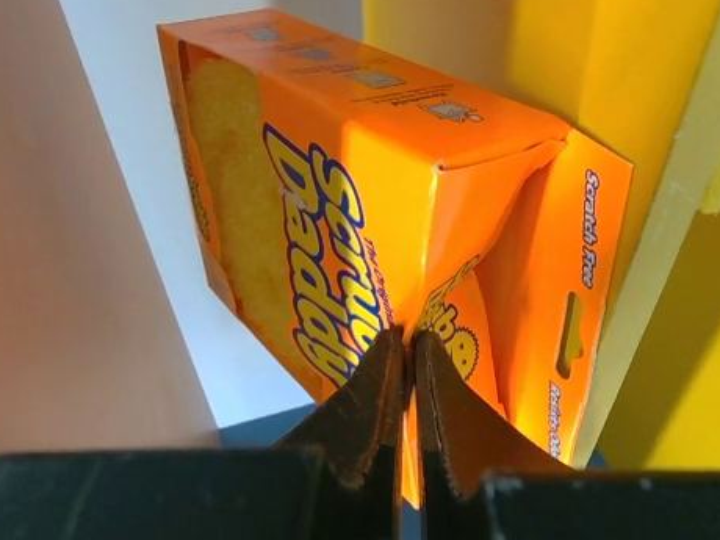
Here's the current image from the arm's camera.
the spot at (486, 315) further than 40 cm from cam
no
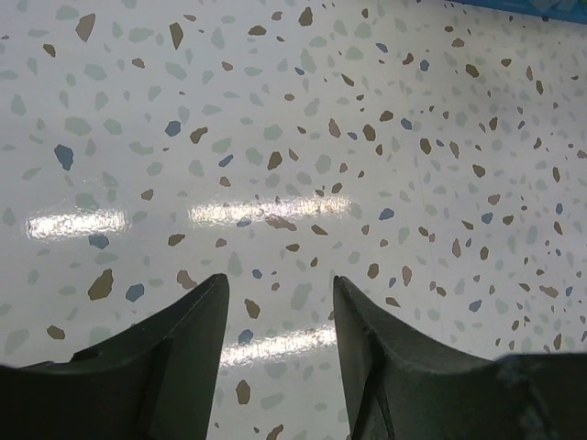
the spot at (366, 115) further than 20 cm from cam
yes
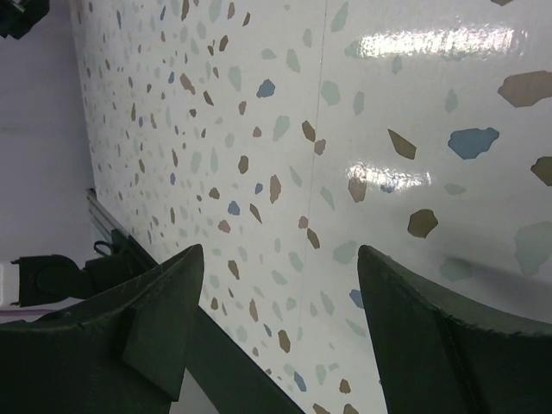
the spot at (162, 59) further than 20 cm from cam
yes
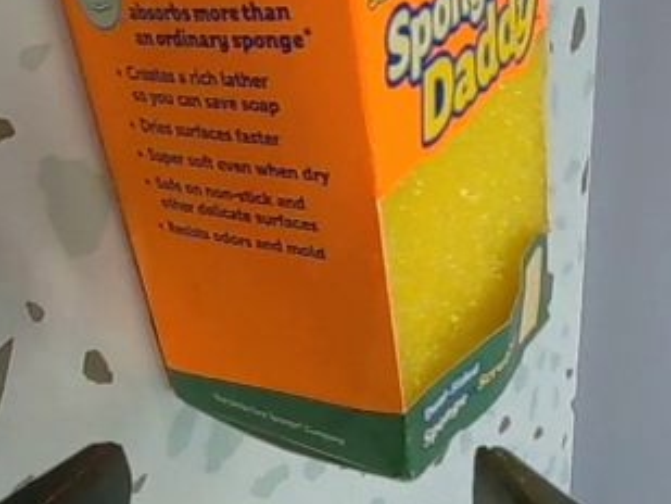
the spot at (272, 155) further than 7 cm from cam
yes
